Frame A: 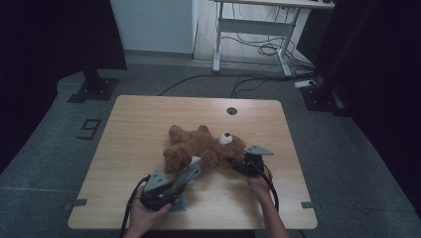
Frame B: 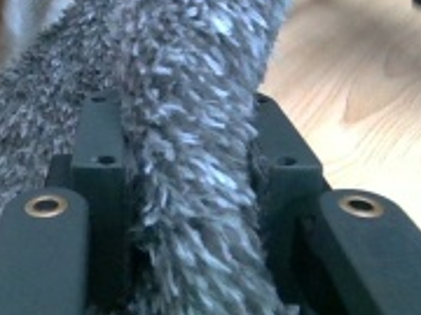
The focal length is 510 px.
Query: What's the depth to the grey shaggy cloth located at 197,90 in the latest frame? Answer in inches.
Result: 3.4 in.
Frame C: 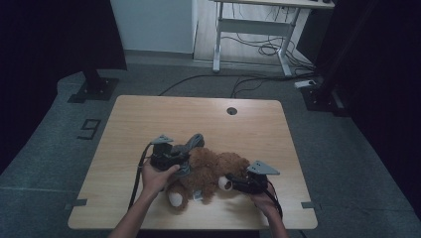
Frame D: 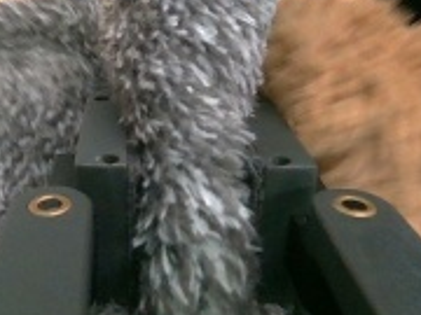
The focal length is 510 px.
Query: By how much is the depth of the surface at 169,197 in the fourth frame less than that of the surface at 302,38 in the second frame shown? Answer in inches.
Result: 8.7 in.
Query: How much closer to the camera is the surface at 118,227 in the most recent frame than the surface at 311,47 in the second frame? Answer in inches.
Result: 8.6 in.
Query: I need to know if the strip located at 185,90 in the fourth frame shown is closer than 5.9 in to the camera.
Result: Yes.
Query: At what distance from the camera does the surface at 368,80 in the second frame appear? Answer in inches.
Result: 11.6 in.
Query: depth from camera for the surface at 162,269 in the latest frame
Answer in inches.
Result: 3.1 in.
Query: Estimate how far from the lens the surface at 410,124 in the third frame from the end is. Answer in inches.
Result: 11.0 in.
